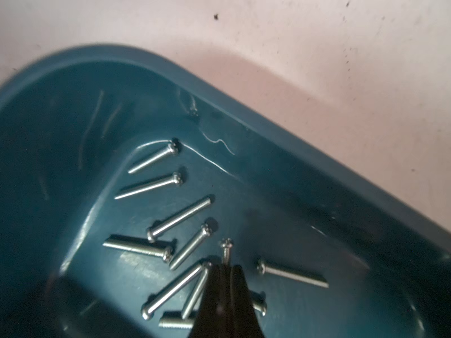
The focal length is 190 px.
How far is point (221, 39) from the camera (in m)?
0.129
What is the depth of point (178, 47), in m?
0.129
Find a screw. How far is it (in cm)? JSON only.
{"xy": [172, 180], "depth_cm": 12.1}
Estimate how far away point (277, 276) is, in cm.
11.9
